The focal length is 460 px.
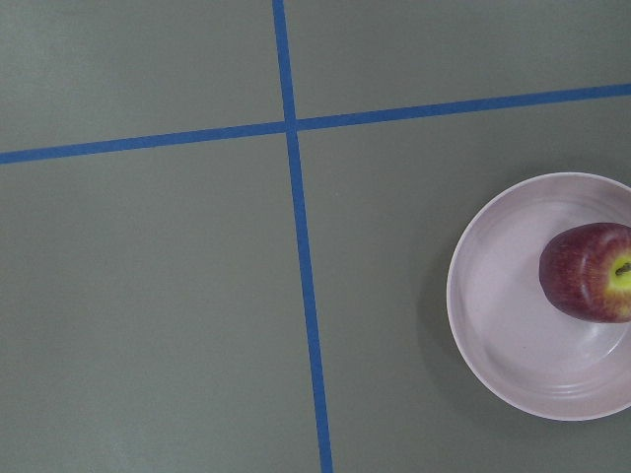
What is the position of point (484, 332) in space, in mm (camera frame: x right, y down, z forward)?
(144, 80, 390)

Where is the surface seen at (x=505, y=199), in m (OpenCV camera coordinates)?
(0.156, -0.032, 0.376)

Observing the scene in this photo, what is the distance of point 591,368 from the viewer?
0.39 meters

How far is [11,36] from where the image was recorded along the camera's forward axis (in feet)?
1.36

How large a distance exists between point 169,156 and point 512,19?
32.6 centimetres

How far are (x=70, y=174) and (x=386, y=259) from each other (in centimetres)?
29.3

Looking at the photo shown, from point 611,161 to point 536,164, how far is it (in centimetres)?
6.5

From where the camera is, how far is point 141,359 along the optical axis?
1.330ft

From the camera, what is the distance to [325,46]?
40.6 centimetres

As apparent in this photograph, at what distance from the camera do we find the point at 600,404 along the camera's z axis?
0.38m

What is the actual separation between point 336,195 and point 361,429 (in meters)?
0.20

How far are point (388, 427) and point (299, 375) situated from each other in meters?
0.09

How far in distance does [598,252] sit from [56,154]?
0.45 metres

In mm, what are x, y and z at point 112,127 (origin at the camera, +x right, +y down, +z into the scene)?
(-182, -99, 410)

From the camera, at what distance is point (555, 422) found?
0.39 meters

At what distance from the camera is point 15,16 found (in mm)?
415

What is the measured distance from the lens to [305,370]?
1.314 ft

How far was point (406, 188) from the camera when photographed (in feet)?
1.32
